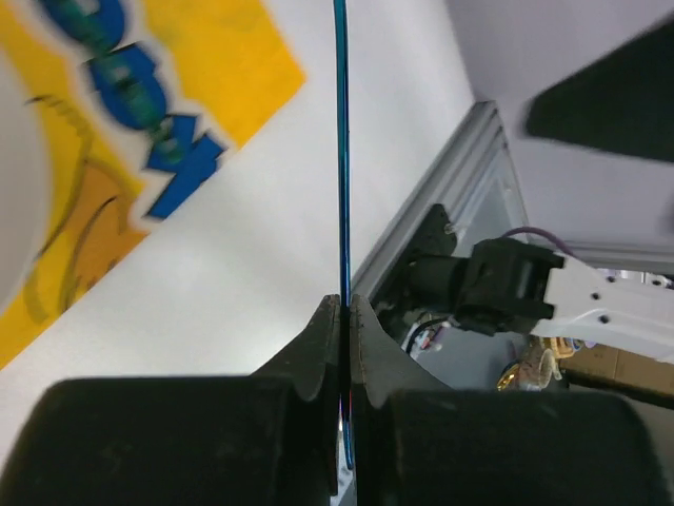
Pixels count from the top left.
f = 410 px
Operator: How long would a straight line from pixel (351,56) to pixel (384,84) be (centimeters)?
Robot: 5.4 centimeters.
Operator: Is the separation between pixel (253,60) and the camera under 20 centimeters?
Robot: No.
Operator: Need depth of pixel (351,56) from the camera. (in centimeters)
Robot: 37.8 centimeters.
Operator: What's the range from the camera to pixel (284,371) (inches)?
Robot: 3.2 inches.
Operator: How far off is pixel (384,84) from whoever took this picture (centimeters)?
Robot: 41.7 centimeters.
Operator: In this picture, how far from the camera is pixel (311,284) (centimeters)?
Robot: 36.4 centimeters.
